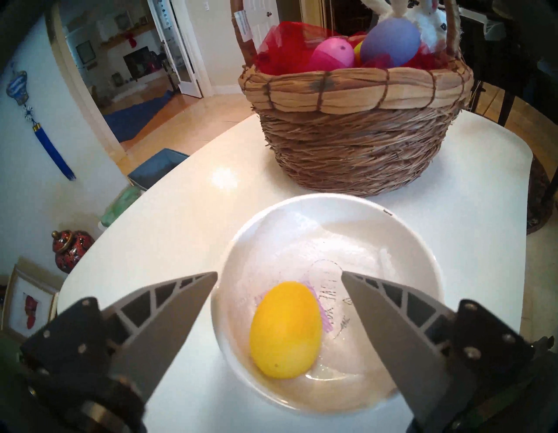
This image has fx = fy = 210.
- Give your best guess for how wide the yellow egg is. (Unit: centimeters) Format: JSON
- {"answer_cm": 4.0}
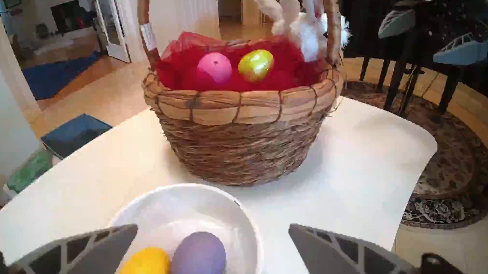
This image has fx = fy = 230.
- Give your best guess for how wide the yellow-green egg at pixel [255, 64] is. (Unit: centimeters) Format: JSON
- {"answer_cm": 4.1}
